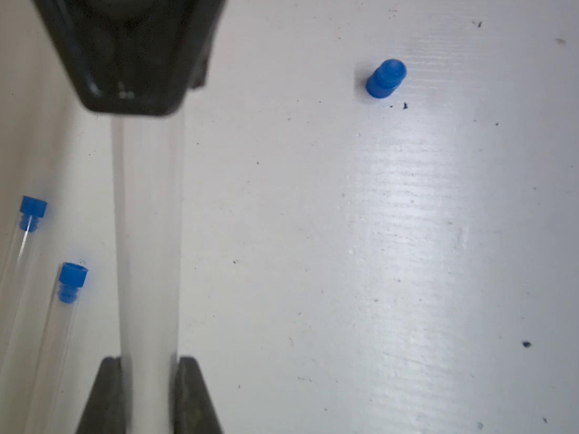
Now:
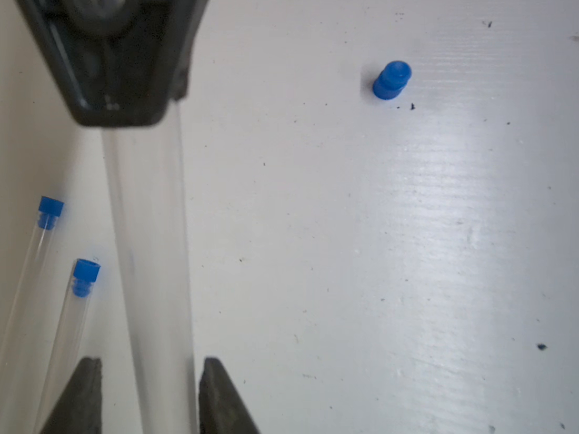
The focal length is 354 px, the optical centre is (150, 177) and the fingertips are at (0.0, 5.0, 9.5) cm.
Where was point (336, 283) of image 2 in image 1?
[330, 285]
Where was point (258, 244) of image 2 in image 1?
[252, 246]
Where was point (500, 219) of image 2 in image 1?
[489, 219]
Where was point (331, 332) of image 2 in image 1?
[325, 334]
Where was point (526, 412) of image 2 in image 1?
[511, 408]
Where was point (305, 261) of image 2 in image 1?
[300, 262]
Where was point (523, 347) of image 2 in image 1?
[509, 345]
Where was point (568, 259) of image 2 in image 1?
[551, 258]
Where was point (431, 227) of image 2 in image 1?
[423, 227]
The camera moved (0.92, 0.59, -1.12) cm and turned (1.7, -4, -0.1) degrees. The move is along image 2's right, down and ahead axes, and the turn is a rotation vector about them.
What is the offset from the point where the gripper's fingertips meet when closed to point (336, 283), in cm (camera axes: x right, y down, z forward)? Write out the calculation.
Same point in image 1: (330, 285)
Lens distortion: small
Without the rotation = (330, 285) rotated by (-1.7, 4, 0.1) degrees = (364, 301)
Shift in x = 364 - 336 = 28 px
Pixels from centre = 364 - 150 = 214 px
Depth = (focal length * move right - pixels from centre * move ahead) / shift = (354 * 0.92 - 214 * (-1.12)) / 28 = (325.68 - (-239.68)) / 28 = 565.36 / 28 = 20.2 cm
Right of the camera ≈ 10.7 cm
Down from the camera ≈ 5.7 cm
Offset = (right, down, depth) - fingertips = (10.7, 5.7, 20.2) - (0.0, 5.0, 9.5) = (10.7, 0.7, 10.7) cm
If I closed now, would that point be between the fingertips? no
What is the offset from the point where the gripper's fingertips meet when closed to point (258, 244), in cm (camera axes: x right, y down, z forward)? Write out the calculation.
Same point in image 1: (252, 246)
Lens distortion: small
Without the rotation = (252, 246) rotated by (-1.7, 4, 0.1) degrees = (280, 259)
Shift in x = 280 - 258 = 22 px
Pixels from centre = 280 - 150 = 130 px
Depth = (focal length * move right - pixels from centre * move ahead) / shift = (354 * 0.92 - 130 * (-1.12)) / 22 = (325.68 - (-145.6)) / 22 = 471.28 / 22 = 21.4 cm
Right of the camera ≈ 6.6 cm
Down from the camera ≈ 3.8 cm
Offset = (right, down, depth) - fingertips = (6.6, 3.8, 21.4) - (0.0, 5.0, 9.5) = (6.6, -1.2, 11.9) cm
If I closed now, would that point be between the fingertips? no
